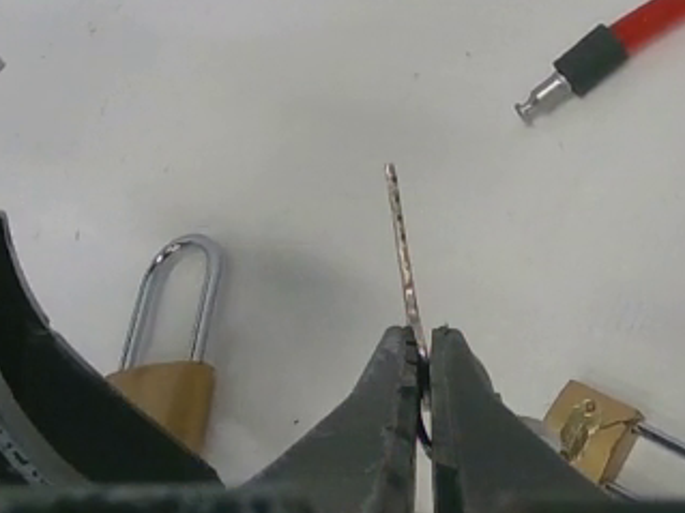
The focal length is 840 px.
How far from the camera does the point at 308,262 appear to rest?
1.216ft

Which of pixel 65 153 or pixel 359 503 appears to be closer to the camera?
pixel 359 503

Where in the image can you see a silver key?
(400,245)

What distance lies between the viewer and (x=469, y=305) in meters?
0.32

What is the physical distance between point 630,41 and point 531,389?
0.14m

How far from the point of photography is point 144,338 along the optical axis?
0.40 meters

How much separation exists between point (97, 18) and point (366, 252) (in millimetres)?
328

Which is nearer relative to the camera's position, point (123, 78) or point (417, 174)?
point (417, 174)

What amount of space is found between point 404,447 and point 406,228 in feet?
0.85

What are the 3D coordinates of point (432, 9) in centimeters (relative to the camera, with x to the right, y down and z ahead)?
(4.5, -12.1, 40.7)

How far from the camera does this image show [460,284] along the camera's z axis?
0.32 m

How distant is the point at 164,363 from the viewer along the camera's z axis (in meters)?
0.37

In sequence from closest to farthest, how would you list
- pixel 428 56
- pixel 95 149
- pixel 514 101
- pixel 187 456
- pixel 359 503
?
pixel 359 503 → pixel 187 456 → pixel 514 101 → pixel 428 56 → pixel 95 149

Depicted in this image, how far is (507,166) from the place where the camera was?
1.104 feet

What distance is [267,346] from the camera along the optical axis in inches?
14.18

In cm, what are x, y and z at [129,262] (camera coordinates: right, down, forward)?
(-10.6, 0.3, 43.7)

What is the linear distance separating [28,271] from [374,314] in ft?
0.76

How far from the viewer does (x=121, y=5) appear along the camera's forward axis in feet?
1.89
